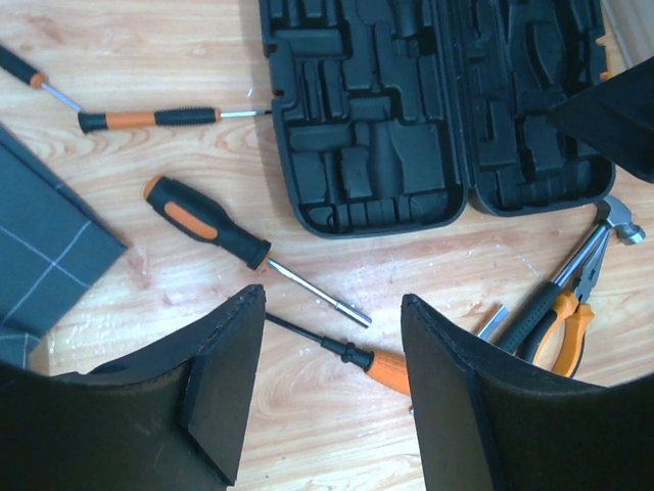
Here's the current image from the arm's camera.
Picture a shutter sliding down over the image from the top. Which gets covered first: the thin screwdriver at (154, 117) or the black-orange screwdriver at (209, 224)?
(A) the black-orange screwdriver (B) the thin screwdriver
(B) the thin screwdriver
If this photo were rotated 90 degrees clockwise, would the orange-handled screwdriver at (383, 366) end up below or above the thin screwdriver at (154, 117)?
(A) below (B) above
(A) below
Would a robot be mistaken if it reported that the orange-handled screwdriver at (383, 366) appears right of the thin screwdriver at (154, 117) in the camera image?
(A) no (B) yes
(A) no
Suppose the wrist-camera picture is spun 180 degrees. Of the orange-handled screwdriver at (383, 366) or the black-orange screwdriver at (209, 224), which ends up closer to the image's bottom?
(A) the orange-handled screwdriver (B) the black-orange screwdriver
(B) the black-orange screwdriver
